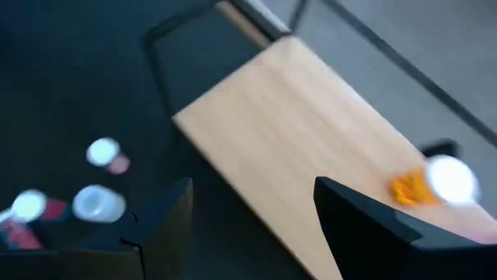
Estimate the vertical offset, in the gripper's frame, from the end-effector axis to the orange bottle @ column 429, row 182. 6.2 cm down
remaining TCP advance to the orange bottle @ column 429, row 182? 12.3 cm
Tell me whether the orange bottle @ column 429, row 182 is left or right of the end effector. right
